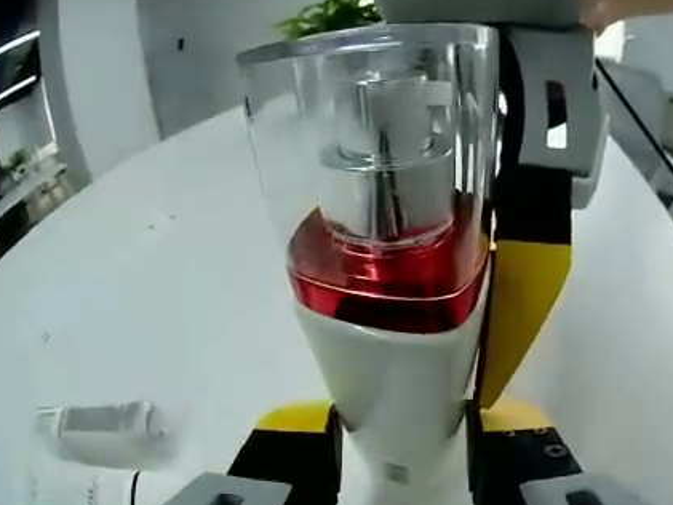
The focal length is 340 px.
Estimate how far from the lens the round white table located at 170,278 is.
Close to 11.7 inches.
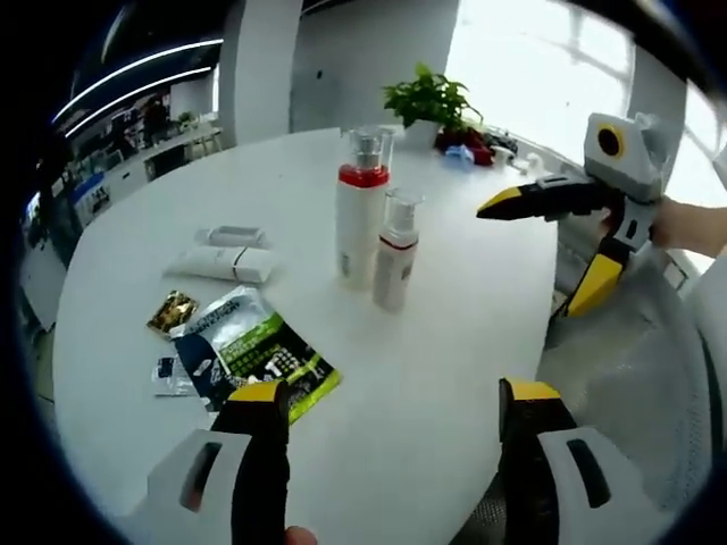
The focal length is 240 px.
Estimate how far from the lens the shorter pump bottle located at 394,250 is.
Close to 7.7 inches.
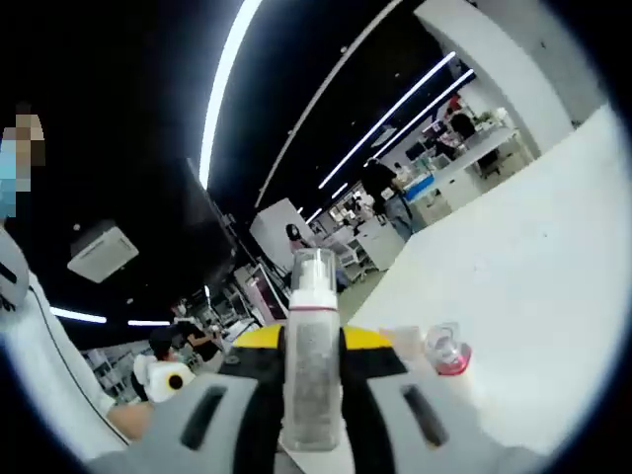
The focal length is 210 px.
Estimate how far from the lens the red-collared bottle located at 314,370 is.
Close to 3.5 inches.
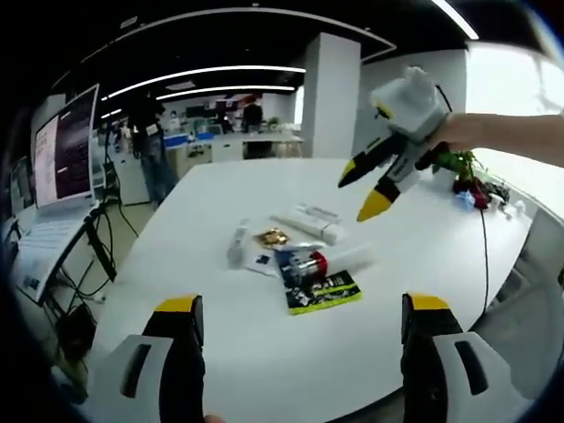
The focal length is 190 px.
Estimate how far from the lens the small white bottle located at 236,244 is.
Close to 13.5 inches.
